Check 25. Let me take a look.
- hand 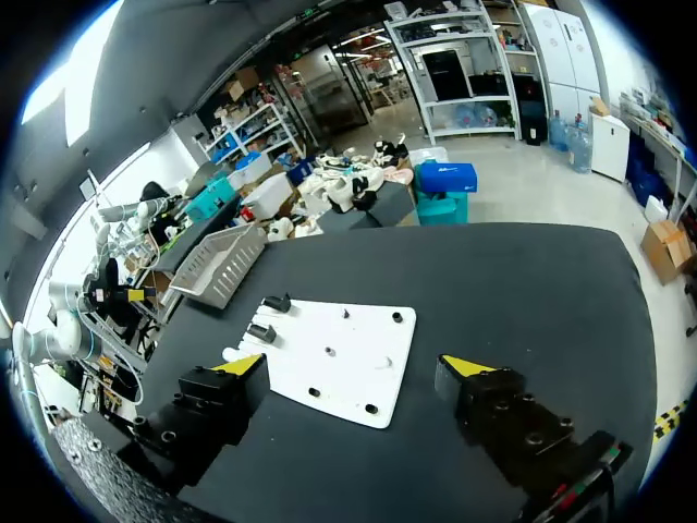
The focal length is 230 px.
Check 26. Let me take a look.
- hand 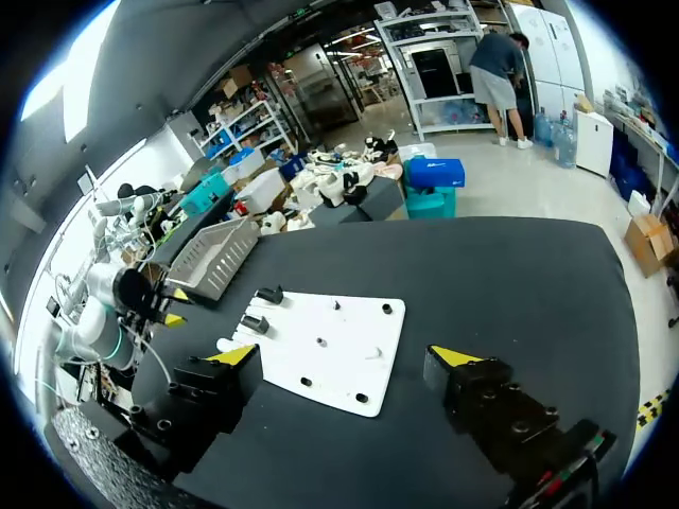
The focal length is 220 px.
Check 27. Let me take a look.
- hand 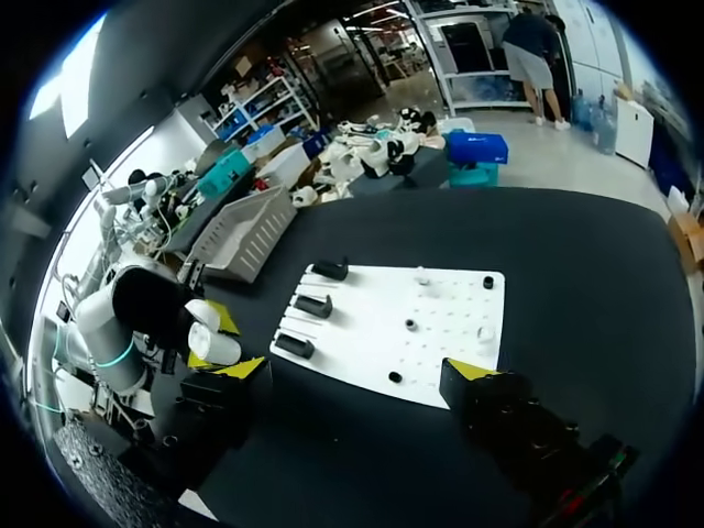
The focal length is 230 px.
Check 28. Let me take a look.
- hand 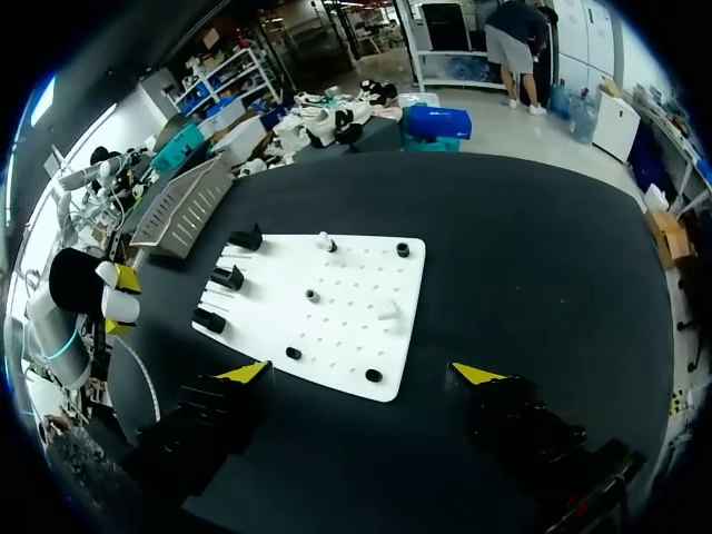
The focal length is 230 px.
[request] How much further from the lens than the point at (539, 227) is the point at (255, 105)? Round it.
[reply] 7ft.
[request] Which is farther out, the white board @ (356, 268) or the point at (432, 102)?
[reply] The point at (432, 102).
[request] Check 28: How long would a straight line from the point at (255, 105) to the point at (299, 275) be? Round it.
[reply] 12ft.
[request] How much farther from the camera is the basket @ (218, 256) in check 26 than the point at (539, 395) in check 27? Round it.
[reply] 1ft.
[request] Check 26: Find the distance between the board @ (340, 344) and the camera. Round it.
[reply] 1ft.
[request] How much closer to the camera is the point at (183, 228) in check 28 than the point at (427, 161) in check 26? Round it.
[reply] 3ft.
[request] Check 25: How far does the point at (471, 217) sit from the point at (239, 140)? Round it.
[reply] 13ft.
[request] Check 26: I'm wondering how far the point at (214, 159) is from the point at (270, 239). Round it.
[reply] 15ft.
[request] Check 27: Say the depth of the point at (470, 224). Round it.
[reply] 1ft.
